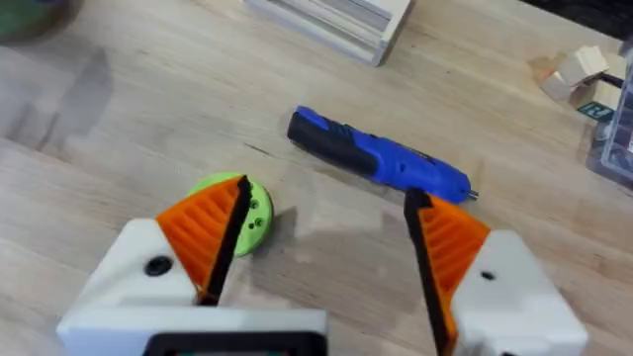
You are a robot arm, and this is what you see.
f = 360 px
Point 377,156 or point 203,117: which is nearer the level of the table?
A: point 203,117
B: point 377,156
A

